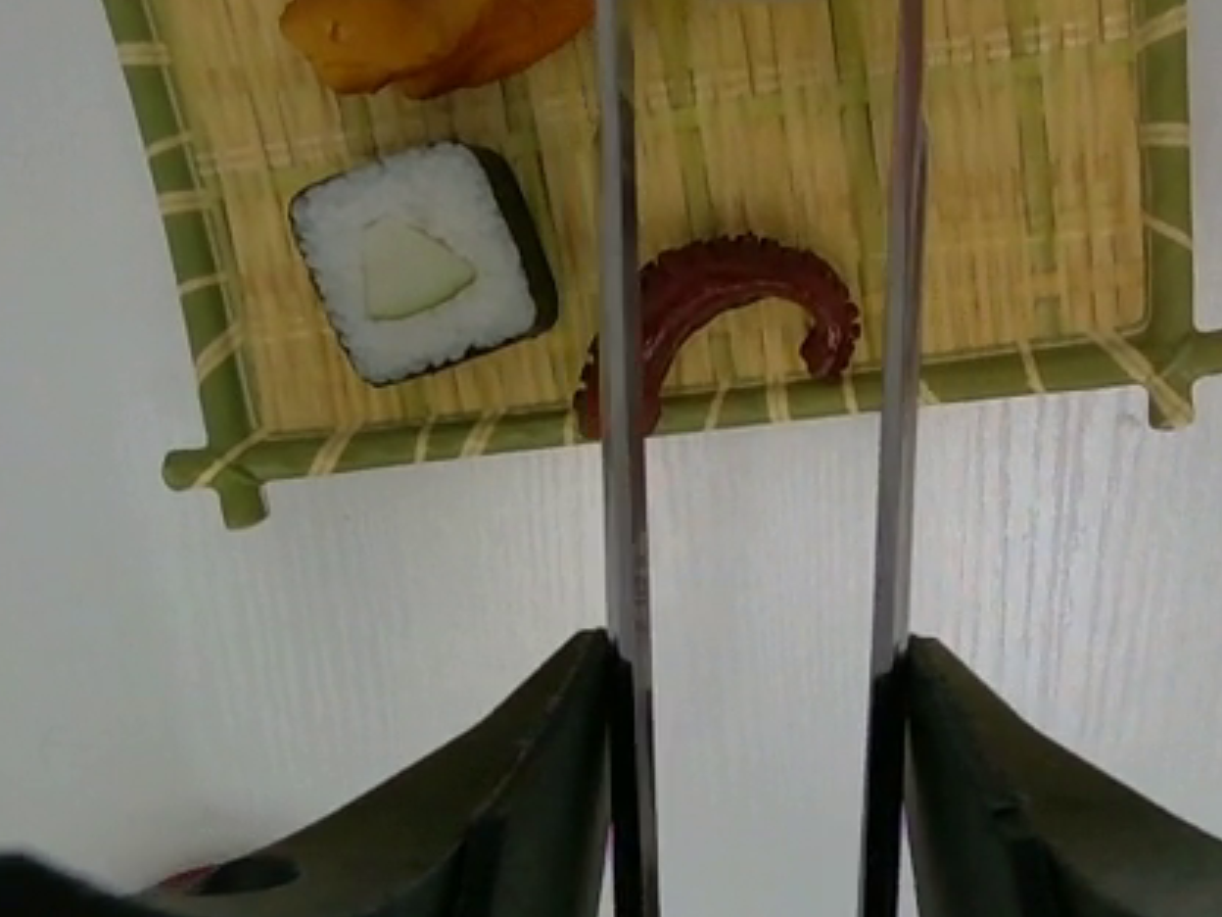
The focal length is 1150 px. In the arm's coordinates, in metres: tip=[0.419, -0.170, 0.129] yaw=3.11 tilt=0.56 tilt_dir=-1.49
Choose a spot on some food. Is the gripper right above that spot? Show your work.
Food: at (445, 1)
Spot straight below the gripper: (807, 447)
Error right in the image ~ -0.070 m
Error up in the image ~ 0.090 m
Image right, in the arm's axes = (cos(yaw), sin(yaw)) = (cos(3.11), sin(3.11)) = (-1.000, 0.032)
Image up, in the arm's axes = (-sin(yaw), cos(yaw)) = (-0.032, -1.000)
Move = error right * image right + error up * image up = -0.070 * (-1.000, 0.032) + 0.090 * (-0.032, -1.000) = (0.067, -0.092) m
Target = tip + move = (0.419, -0.170) + (0.067, -0.092) = (0.486, -0.262) m
Distance to move = sqrt(0.067**2 + (-0.092)**2) = 0.114 m
Lined up (within 0.02 m)? 0.114 >= 0.02, so no
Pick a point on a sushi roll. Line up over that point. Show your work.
Sushi roll: at (418, 245)
Spot straight below the gripper: (807, 447)
Error right in the image ~ -0.075 m
Error up in the image ~ 0.046 m
Image right, in the arm's axes = (cos(yaw), sin(yaw)) = (cos(3.11), sin(3.11)) = (-1.000, 0.032)
Image up, in the arm's axes = (-sin(yaw), cos(yaw)) = (-0.032, -1.000)
Move = error right * image right + error up * image up = -0.075 * (-1.000, 0.032) + 0.046 * (-0.032, -1.000) = (0.074, -0.048) m
Target = tip + move = (0.419, -0.170) + (0.074, -0.048) = (0.493, -0.218) m
Distance to move = sqrt(0.074**2 + (-0.048)**2) = 0.088 m
Already lined up (within 0.02 m)? 0.088 >= 0.02, so no
